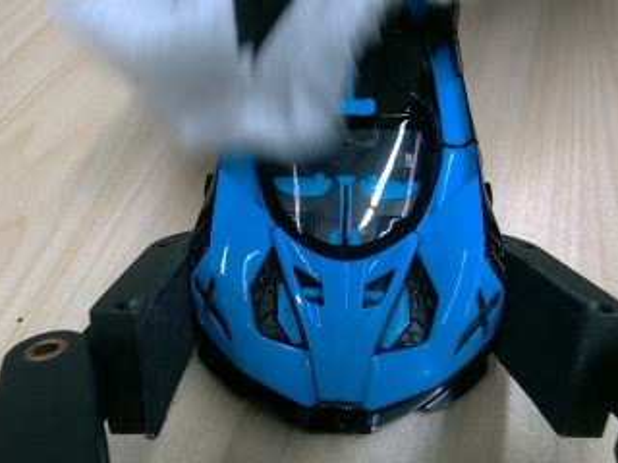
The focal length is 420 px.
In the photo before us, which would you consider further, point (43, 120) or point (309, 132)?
point (43, 120)

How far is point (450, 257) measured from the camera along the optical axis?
7.8 centimetres

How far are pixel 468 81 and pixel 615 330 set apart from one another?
105 millimetres

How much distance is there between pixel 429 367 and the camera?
8.3 cm

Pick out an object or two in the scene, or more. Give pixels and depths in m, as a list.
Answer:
- toy car (346,290): 0.077 m

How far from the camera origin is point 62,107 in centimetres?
14.4

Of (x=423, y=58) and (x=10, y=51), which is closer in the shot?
(x=423, y=58)

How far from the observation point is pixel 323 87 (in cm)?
8.6

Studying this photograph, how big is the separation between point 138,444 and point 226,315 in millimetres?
43

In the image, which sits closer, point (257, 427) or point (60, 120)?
point (257, 427)

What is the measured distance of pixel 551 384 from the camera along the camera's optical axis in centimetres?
7.0

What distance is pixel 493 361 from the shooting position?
0.100 metres

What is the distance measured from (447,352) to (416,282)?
0.052 ft

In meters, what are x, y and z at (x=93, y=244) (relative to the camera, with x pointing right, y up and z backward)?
(-0.062, -0.004, -0.118)

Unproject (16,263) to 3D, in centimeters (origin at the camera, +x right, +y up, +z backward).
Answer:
(-8.3, -0.9, -11.6)

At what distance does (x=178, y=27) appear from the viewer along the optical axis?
0.237 ft

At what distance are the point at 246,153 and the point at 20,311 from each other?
77 mm

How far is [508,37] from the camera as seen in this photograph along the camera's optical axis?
15.5 centimetres
